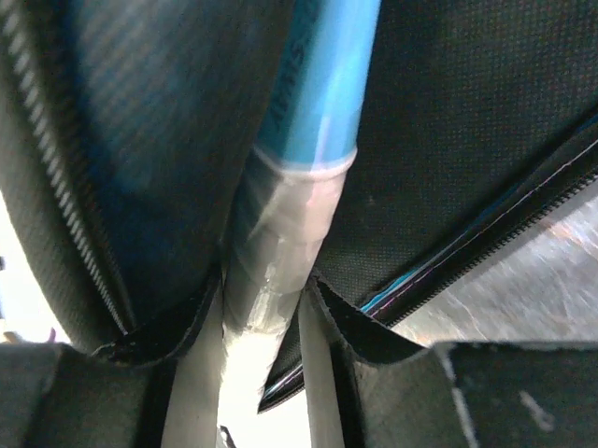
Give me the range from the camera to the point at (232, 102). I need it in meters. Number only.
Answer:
0.083
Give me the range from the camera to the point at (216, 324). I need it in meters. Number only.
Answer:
0.090
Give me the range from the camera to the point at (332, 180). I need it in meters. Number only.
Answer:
0.096
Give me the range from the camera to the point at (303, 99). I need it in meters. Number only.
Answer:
0.083
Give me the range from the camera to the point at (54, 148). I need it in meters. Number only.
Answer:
0.068
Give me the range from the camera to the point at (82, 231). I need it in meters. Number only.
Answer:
0.080
